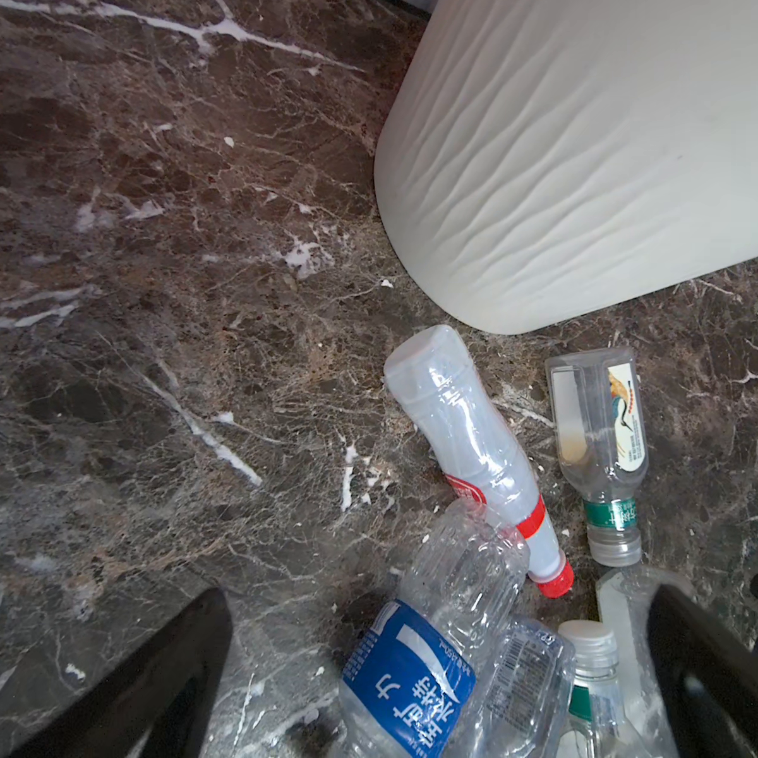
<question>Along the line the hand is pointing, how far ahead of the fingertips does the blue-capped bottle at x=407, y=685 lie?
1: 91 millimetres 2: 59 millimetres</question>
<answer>2</answer>
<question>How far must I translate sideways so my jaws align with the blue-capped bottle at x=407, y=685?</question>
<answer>Left by 15 millimetres</answer>
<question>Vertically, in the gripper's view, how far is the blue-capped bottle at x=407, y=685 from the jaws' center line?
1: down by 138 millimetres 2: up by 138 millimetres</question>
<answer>1</answer>
